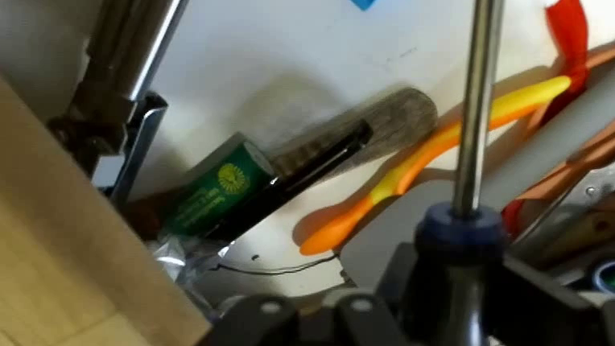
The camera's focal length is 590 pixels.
**Question:** Not the pixel distance, the real one: how far is the surface at (x=284, y=324) from the surface at (x=8, y=113)? (in centimeters) Roughly is fine.
**Answer:** 8

**Question:** Please determine whether the surface at (x=30, y=214) is closer to the camera than the surface at (x=284, y=324).
**Answer:** No.

**Question:** Tell me the depth offset from the surface at (x=8, y=113) to the surface at (x=392, y=69). (in centimeters) Roughly is fine.
**Answer:** 15

**Question:** Estimate the distance from the camera to the surface at (x=303, y=181). (in centimeters) Roughly is fine.
**Answer:** 30

**Question:** What is the depth separation between the surface at (x=31, y=261) and the surface at (x=424, y=198), the farther of the two? (in centimeters) Roughly is fine.
**Answer:** 16

